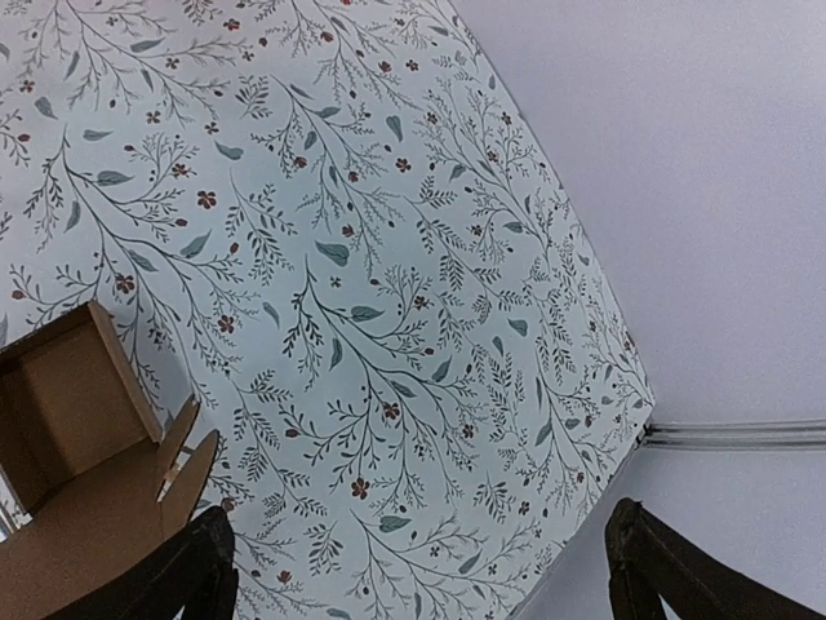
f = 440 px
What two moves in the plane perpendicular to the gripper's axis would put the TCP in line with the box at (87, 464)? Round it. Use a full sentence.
The alignment correction needed for the box at (87, 464) in the tool frame is 10 inches to the left and 5 inches down.
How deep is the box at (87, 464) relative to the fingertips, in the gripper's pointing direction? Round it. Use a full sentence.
The approach-axis offset between the TCP and the box at (87, 464) is 5 inches.
